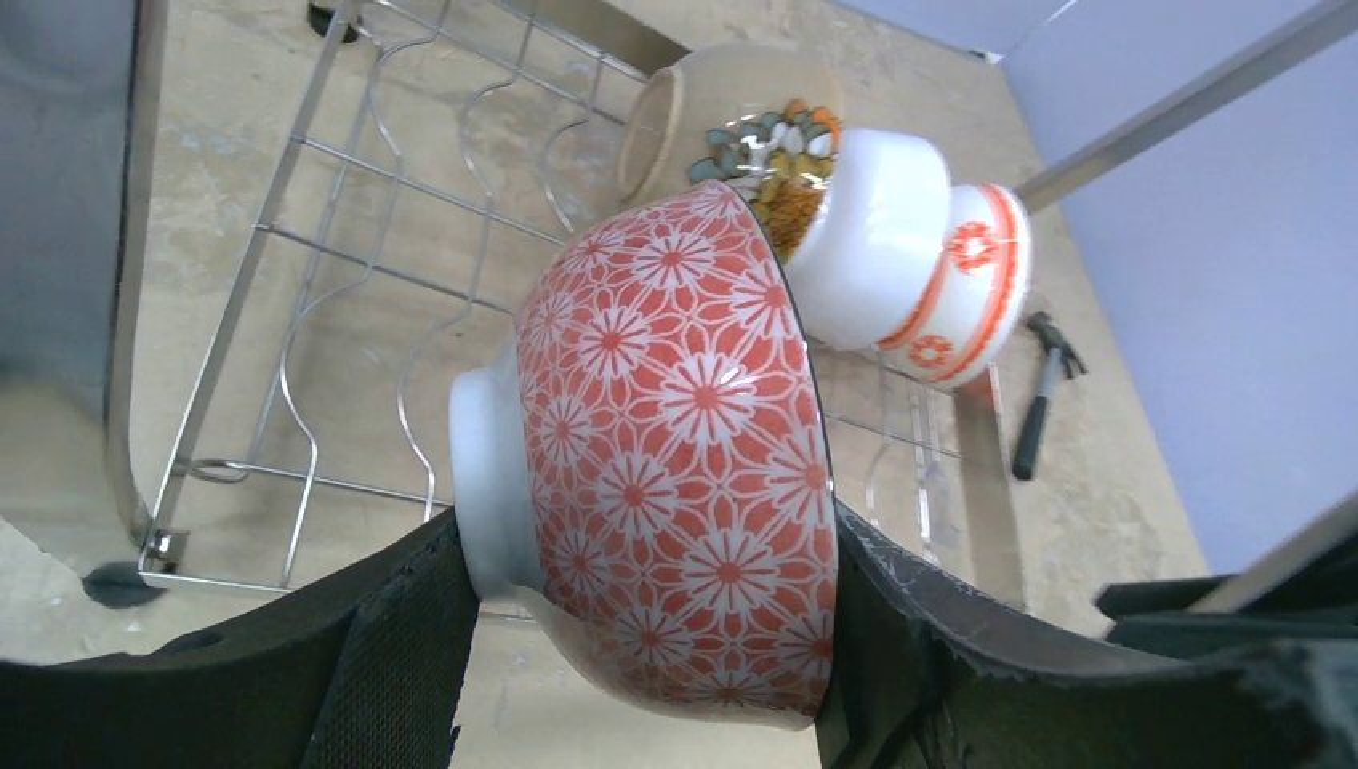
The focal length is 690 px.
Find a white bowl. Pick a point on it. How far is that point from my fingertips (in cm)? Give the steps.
Where the fingertips would meet: at (653, 507), depth ~ 14.8 cm
White bowl: at (865, 257), depth ~ 30.2 cm
Forward = object depth - fingertip depth = 30.2 - 14.8 = 15.4 cm
Right of the fingertips ~ 8.5 cm
Down from the fingertips ~ -8.4 cm
Total distance = sqrt(forward**2 + right**2 + down**2) = sqrt(15.4**2 + 8.5**2 + (-8.4)**2) = 19.5 cm
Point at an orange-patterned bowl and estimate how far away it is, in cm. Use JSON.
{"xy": [642, 497], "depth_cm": 9.9}
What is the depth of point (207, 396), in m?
0.25
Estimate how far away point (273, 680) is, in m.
0.07
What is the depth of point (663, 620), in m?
0.10
